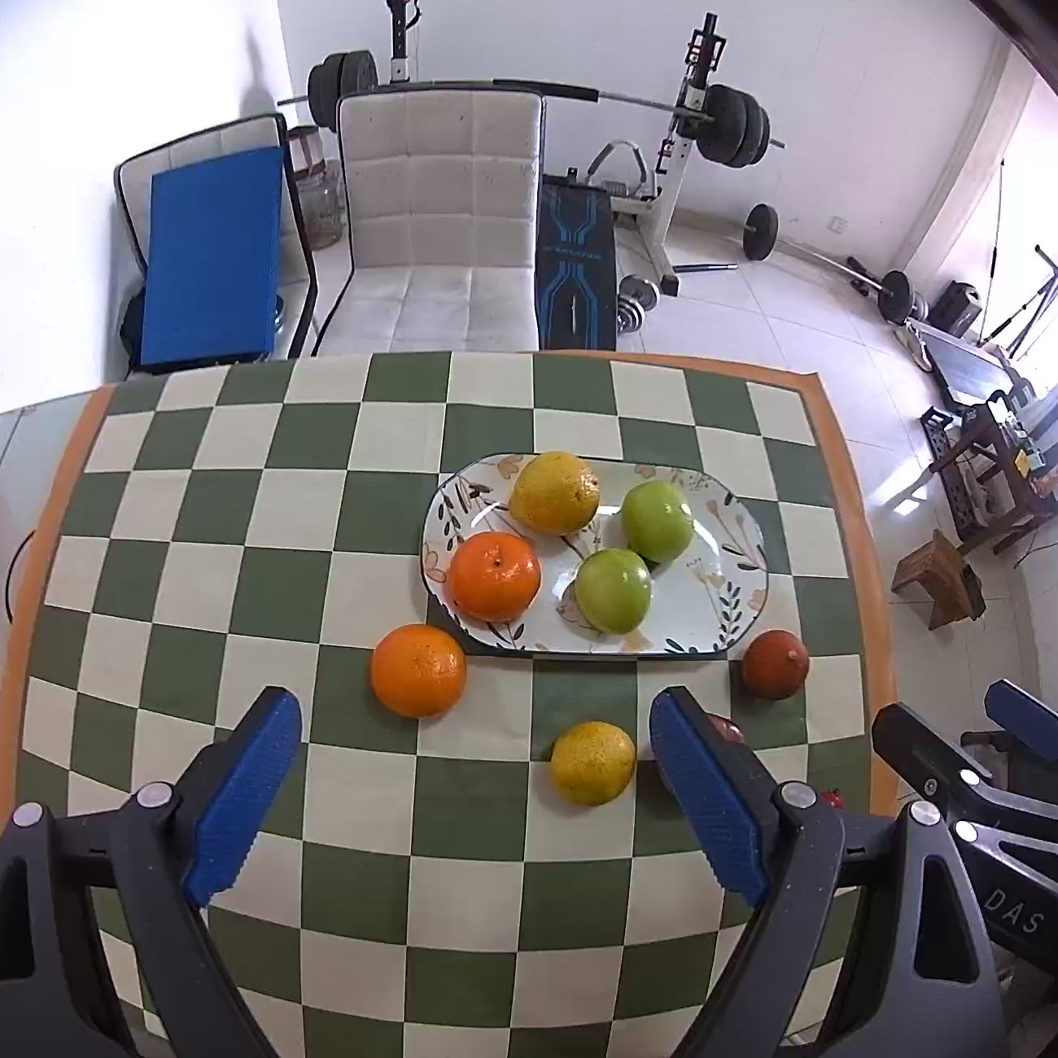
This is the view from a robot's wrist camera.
Suppose something hits the dimpled yellow citrus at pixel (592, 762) on the side opposite the orange at pixel (416, 670). Does the dimpled yellow citrus move left or right in the image?

left

If the arm carries something sideways from the orange at pixel (416, 670) to the dimpled yellow citrus, which direction does it move across the picture, left or right?

right

If the left half of the photo were blacked out, could you still see the part of the floral plate at pixel (710, 596)?

yes

